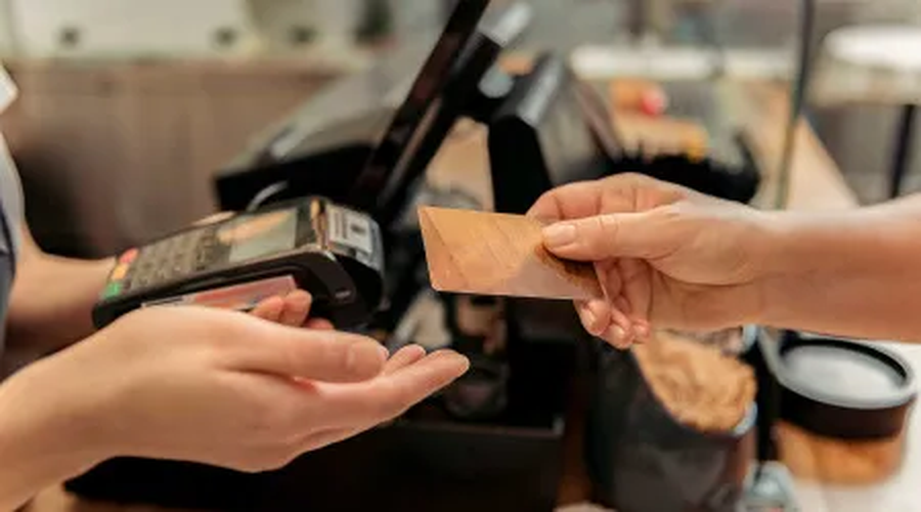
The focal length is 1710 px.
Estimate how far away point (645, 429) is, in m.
0.894
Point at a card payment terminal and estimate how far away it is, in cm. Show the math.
Pixel: (258, 265)
Edges: (109, 279), (381, 252)
Size in the image = √((381 - 109)² + (279 - 252)²) = 273 px
Real size ≈ 13.5 cm
Depth = focal length · real size / size in the image = 1710 · 13.5 / 273 = 84.6 cm
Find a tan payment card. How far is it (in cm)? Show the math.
Pixel: (498, 257)
Edges: (422, 234), (600, 287)
Size in the image = √((600 - 422)² + (287 - 234)²) = 186 px
Real size ≈ 8.7 cm
Depth = focal length · real size / size in the image = 1710 · 8.7 / 186 = 80.0 cm
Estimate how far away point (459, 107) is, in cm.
94.0
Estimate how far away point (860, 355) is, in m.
1.033
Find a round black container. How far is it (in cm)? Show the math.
Pixel: (844, 388)
Edges: (778, 365), (909, 406)
Size in the image = √((909 - 778)² + (406 - 365)²) = 137 px
Real size ≈ 8.1 cm
Depth = focal length · real size / size in the image = 1710 · 8.1 / 137 = 101.1 cm
